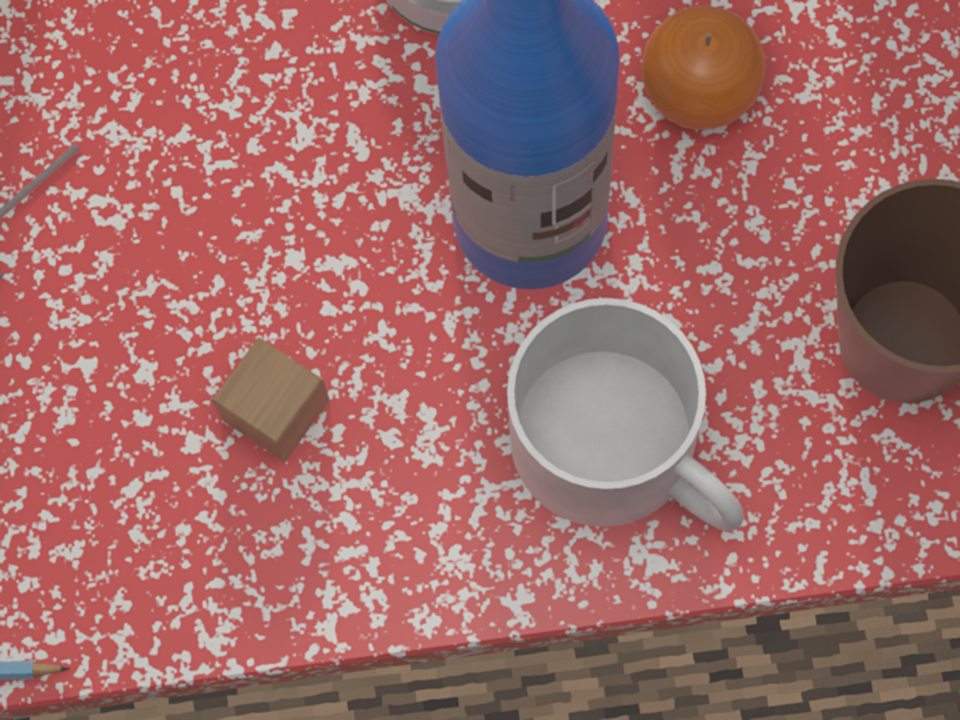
<question>how wide would u say the block is
A. 0.047 m
B. 0.071 m
C. 0.165 m
D. 0.109 m</question>
<answer>A.</answer>
<question>Is the mug at [612, 417] more than 0.044 m wide, edge to edge?
A. No
B. Yes</question>
<answer>B.</answer>
<question>How much distance separates the camera from the block?
A. 0.550 m
B. 1.040 m</question>
<answer>B.</answer>
